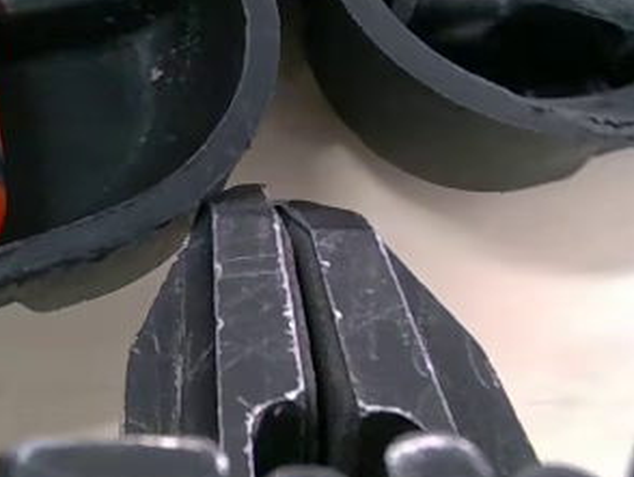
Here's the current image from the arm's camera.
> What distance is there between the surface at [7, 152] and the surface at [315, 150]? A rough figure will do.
~5 centimetres
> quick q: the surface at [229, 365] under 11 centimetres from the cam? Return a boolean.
true
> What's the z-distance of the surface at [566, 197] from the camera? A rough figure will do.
~14 centimetres
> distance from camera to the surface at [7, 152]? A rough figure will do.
~11 centimetres
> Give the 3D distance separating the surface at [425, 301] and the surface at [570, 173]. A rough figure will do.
~6 centimetres
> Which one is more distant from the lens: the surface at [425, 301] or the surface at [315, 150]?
the surface at [315, 150]
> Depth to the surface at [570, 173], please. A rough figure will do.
~13 centimetres
